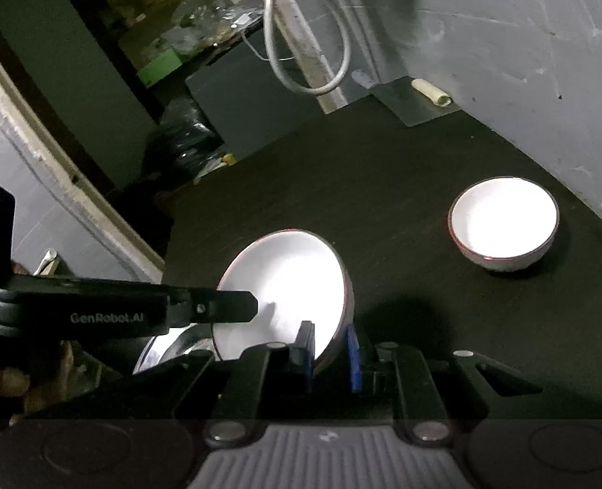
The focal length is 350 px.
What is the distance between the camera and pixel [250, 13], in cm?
Approximately 106.7 cm
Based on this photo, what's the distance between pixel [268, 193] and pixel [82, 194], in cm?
Approximately 69.6 cm
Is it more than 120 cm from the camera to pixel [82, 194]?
Nope
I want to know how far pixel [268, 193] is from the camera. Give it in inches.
Approximately 18.8 in
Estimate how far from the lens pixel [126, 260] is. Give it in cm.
Approximately 99.0 cm
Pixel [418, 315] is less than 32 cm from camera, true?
Yep
